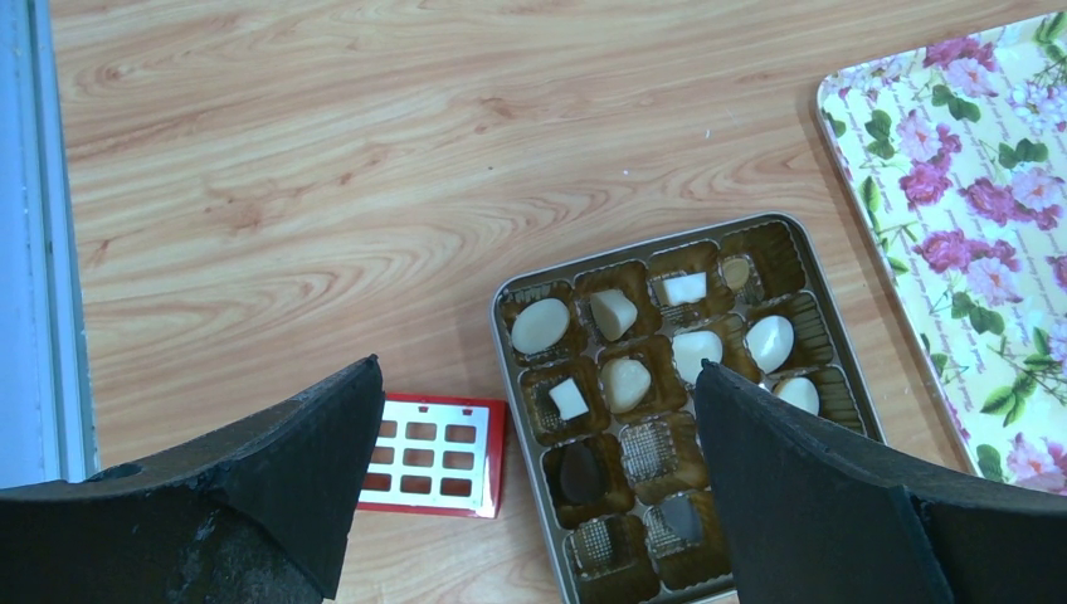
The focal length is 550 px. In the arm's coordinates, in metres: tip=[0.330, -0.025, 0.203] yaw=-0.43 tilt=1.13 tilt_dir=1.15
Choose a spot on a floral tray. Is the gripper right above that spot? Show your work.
Floral tray: pixel (946, 113)
Where the gripper would land: (539, 404)
Error right in the image: about 0.281 m
Error up in the image: about 0.205 m
Image right, in the arm's axes = (cos(yaw), sin(yaw)) = (cos(-0.43), sin(-0.43)) = (0.909, -0.417)
Image up, in the arm's axes = (-sin(yaw), cos(yaw)) = (0.417, 0.909)
Move = error right * image right + error up * image up = 0.281 * (0.909, -0.417) + 0.205 * (0.417, 0.909) = (0.341, 0.069) m
Goal = tip + move = (0.330, -0.025) + (0.341, 0.069) = (0.671, 0.044) m
Distance to move = sqrt(0.341^2 + 0.069^2) = 0.348 m
Lined up (within 0.02 m)? 0.348 >= 0.02, so no
